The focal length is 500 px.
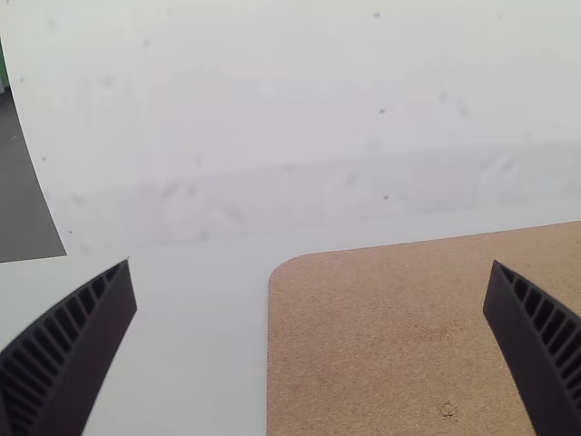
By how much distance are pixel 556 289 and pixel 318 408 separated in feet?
0.732

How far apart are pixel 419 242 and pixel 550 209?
6.30 inches

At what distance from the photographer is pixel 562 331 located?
0.297ft

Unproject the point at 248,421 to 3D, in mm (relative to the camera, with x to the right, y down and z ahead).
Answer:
(-44, 131, 313)

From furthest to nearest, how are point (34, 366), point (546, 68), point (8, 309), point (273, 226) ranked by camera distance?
point (273, 226)
point (546, 68)
point (8, 309)
point (34, 366)

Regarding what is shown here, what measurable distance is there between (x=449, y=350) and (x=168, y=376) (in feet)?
0.690

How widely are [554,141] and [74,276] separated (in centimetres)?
73.0

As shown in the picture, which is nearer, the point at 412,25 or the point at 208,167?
the point at 412,25

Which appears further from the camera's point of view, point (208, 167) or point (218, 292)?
point (208, 167)

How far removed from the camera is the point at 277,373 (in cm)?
34.5

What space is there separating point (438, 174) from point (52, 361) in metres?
0.736

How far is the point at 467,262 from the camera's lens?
0.421 metres

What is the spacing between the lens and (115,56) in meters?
0.624

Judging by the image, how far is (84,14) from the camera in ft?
1.900

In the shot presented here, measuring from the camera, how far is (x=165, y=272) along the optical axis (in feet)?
1.495

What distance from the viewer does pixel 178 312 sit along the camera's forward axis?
409 mm

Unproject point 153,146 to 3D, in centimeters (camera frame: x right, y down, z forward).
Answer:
(-23.9, -12.1, 71.2)

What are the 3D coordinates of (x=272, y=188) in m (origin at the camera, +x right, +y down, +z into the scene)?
(-0.062, -0.059, 0.765)

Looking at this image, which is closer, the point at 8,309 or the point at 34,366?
the point at 34,366

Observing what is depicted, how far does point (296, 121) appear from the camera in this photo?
704 millimetres

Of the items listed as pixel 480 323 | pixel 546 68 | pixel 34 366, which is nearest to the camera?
pixel 34 366

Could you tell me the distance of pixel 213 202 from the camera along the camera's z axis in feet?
2.539

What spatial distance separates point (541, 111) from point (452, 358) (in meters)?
0.532
